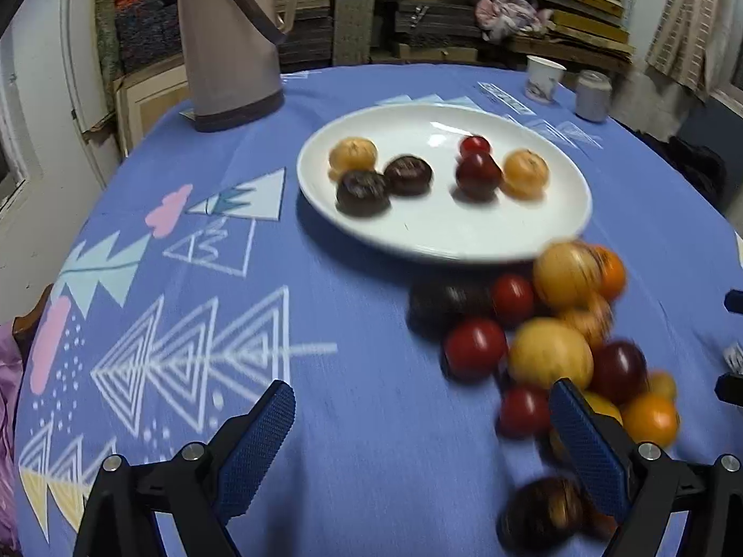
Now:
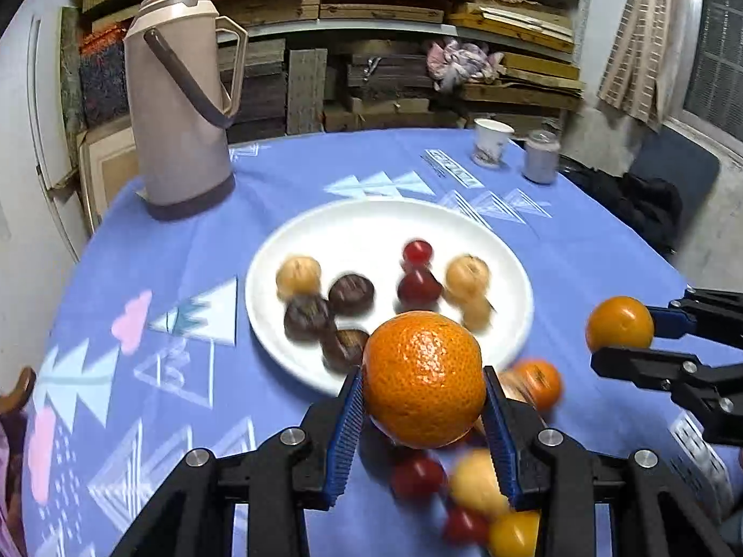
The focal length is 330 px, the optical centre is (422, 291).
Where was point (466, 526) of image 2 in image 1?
[527, 408]
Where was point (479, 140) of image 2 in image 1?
[531, 75]
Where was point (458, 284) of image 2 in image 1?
[517, 174]
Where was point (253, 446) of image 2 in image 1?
[285, 312]
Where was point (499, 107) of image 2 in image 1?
hidden
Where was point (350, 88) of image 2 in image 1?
[397, 34]
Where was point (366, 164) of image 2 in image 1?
[418, 86]
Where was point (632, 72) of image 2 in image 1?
[682, 41]
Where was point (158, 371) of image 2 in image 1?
[191, 248]
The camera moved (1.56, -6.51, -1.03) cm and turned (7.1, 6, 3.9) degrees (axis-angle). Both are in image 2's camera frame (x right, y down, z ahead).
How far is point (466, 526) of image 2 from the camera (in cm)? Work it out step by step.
Match in image 1: (527, 408)
Lens distortion: too large to triangulate
Depth by eye ≈ 15.3 cm
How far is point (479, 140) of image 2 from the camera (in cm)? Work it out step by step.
Match in image 1: (531, 75)
Lens distortion: too large to triangulate
Depth by eye ≈ 57.0 cm
